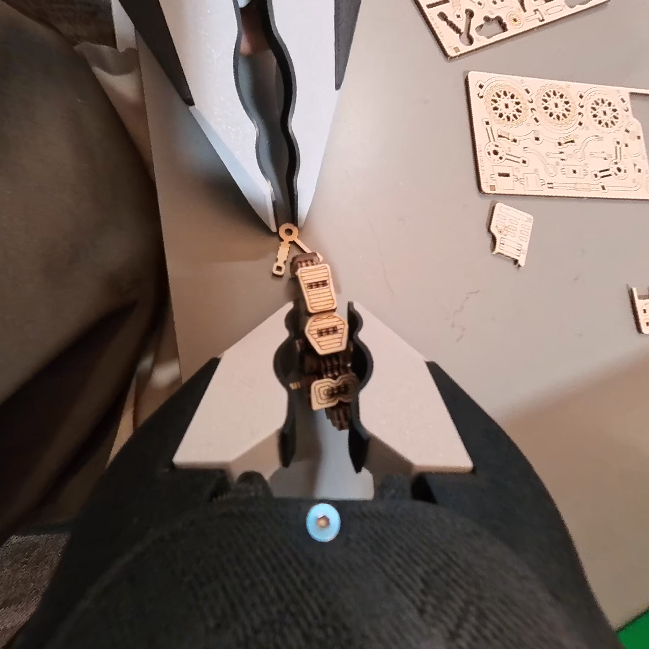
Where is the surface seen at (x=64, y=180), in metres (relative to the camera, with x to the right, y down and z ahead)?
(-0.128, -0.070, 0.139)

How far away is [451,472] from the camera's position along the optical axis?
6.2cm

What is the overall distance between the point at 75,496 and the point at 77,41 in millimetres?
1356

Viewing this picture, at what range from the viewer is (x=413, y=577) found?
4.3cm

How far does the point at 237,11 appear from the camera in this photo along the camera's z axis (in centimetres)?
10.4

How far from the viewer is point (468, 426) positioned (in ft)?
0.233

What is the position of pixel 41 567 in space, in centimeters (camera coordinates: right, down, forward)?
(-72.3, 62.3, 70.9)

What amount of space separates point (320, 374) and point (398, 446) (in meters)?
0.070

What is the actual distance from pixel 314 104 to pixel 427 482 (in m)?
0.151

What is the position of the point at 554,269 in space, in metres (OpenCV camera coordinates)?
(0.156, -0.037, 0.191)

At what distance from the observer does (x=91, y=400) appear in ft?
0.513

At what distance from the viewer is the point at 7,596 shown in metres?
0.692

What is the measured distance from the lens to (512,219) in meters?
0.188

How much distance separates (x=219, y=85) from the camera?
11.5 cm

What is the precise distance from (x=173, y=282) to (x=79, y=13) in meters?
1.375

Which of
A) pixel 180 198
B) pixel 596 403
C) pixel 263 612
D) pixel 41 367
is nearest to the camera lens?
pixel 263 612

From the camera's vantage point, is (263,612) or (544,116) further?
(544,116)

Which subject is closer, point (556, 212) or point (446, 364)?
point (446, 364)

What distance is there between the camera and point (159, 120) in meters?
0.165

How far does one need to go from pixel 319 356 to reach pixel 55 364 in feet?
0.424

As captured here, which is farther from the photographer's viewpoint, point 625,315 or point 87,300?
point 625,315

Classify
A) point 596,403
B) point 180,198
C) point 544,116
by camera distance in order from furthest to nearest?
1. point 544,116
2. point 596,403
3. point 180,198

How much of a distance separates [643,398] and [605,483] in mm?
64
